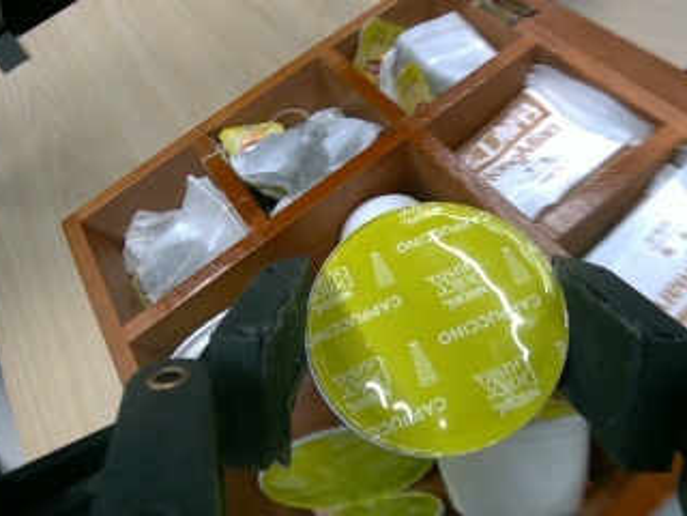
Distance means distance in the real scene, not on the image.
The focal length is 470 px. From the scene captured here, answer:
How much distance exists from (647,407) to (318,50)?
0.593 ft

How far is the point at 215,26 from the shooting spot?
1.033ft

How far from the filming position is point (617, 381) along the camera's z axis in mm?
68

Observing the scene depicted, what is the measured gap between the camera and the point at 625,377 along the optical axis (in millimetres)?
66

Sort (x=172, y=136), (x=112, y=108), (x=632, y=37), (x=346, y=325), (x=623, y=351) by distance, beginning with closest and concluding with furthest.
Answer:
(x=623, y=351) < (x=346, y=325) < (x=632, y=37) < (x=172, y=136) < (x=112, y=108)

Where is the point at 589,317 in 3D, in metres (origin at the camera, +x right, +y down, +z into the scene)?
(0.042, 0.010, 0.076)

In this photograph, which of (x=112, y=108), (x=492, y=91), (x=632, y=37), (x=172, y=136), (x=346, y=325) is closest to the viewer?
(x=346, y=325)

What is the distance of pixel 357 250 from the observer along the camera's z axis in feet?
0.298

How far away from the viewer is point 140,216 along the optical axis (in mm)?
201

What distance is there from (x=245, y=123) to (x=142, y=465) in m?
0.170

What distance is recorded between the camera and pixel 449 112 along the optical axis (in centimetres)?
16.7

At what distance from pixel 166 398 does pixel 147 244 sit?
5.91 inches

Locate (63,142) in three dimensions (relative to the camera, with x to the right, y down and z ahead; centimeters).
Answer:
(-17.2, -7.1, 30.4)

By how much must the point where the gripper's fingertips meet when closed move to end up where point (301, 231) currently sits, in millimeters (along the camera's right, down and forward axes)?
(-34, -16, 56)

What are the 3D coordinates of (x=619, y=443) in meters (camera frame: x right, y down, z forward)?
(0.042, 0.028, 0.067)

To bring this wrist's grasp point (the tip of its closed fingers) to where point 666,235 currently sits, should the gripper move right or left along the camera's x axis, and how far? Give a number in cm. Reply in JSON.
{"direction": "right", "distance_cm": 7.8}

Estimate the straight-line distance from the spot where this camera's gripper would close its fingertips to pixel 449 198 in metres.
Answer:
0.061

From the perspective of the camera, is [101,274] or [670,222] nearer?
[670,222]

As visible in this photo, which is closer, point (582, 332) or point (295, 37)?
point (582, 332)

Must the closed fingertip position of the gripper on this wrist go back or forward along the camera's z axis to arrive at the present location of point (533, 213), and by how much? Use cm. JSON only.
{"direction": "forward", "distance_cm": 4.0}

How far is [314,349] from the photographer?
0.087m

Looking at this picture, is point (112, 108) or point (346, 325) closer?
point (346, 325)

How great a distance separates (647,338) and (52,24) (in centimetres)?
44.4

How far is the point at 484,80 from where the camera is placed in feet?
0.545

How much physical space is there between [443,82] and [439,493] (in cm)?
14.3

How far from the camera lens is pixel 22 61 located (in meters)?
0.358

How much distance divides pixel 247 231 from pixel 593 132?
12.8 cm
